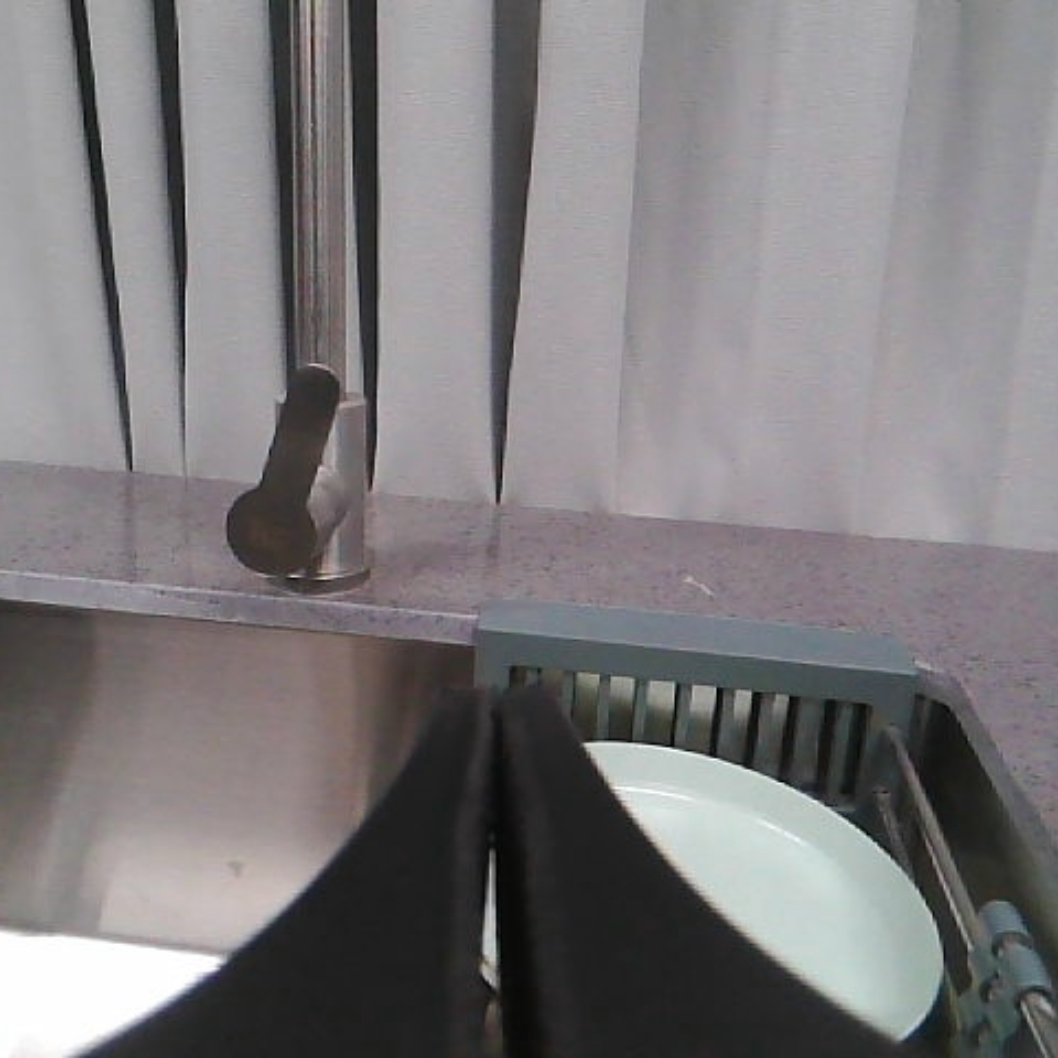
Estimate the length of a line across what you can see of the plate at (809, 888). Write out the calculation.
Real size ≈ 16.3 cm
Opposite edges: (623, 743), (938, 988)
Size in pixels = √((938 − 623)² + (988 − 743)²) = 399 px
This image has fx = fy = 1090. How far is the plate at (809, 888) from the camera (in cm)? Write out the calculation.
Depth = focal length × real size / size in pixels = 1090 × 16.3 / 399 = 44.5 cm
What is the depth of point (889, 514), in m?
0.63
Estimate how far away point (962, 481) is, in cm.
62.3
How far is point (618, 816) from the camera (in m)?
0.09
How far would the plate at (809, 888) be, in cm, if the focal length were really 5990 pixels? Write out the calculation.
Depth = focal length × real size / size in pixels = 5990 × 16.3 / 399 = 244.7 cm
